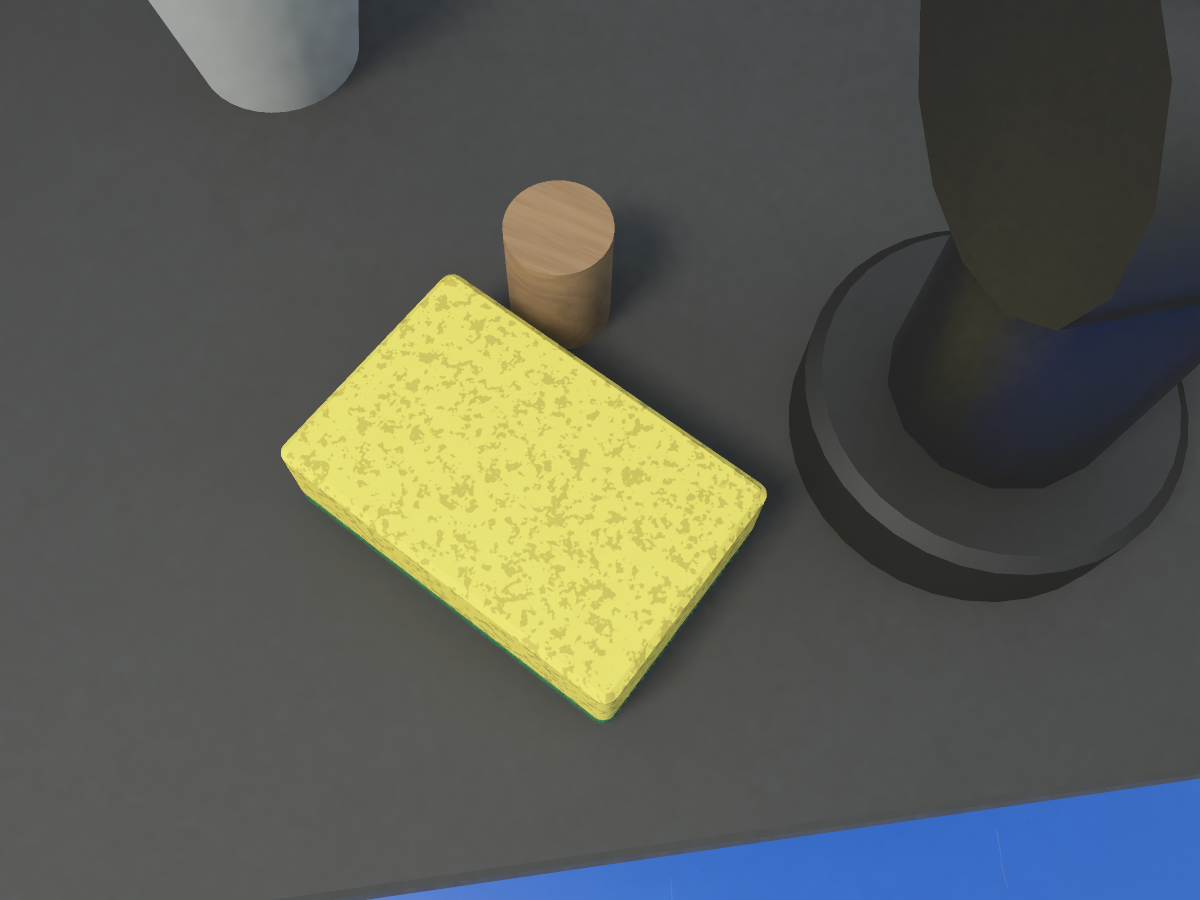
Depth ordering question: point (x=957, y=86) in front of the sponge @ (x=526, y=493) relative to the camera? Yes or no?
Yes.

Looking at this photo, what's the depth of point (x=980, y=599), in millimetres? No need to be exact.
Approximately 328 mm.

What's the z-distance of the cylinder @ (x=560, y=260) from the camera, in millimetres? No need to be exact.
Approximately 324 mm.

